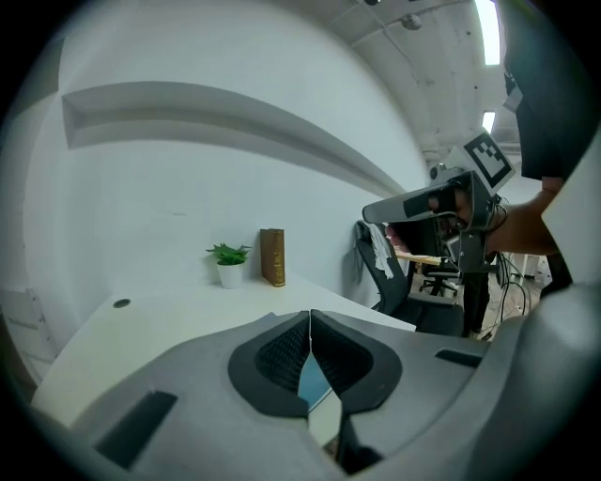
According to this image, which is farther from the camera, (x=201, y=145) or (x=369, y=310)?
(x=201, y=145)

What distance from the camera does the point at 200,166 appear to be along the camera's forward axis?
0.436m

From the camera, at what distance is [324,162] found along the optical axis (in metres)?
0.820

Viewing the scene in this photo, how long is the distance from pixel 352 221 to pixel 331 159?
477 mm

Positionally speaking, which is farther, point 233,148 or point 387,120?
point 387,120

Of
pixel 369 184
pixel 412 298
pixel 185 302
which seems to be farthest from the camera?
pixel 369 184

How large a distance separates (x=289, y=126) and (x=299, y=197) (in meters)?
0.360

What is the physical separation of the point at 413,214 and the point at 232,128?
716 millimetres

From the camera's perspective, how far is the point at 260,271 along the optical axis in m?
0.635

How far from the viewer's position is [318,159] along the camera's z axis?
2.590 feet

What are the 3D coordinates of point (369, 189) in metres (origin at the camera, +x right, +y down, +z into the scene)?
(0.604, -0.473, 1.189)

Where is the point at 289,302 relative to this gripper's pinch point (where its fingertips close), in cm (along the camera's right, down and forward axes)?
(-5.2, 14.2, 32.0)

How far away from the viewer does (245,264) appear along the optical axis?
1.942 ft

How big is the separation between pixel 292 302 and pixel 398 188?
167.7 centimetres

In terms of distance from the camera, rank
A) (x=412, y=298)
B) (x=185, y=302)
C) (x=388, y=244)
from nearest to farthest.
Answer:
(x=185, y=302) < (x=412, y=298) < (x=388, y=244)

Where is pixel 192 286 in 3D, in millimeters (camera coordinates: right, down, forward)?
(-435, 177, 457)

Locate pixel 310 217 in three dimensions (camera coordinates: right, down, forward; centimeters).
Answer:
(3.9, -13.2, 79.1)

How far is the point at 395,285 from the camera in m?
0.910

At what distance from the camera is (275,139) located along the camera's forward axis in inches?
23.96

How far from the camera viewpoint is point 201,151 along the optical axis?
0.427 meters

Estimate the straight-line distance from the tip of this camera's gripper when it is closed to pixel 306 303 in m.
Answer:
0.341

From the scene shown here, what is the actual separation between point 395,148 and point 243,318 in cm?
183.2

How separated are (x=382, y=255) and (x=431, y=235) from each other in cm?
92.0

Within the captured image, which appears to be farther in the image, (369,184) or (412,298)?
(369,184)

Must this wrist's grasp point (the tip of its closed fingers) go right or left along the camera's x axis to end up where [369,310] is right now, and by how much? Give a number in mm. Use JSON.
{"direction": "right", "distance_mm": 185}

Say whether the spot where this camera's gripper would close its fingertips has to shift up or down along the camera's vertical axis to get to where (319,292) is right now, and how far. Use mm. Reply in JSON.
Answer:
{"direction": "down", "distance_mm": 134}

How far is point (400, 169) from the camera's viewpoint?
1254mm
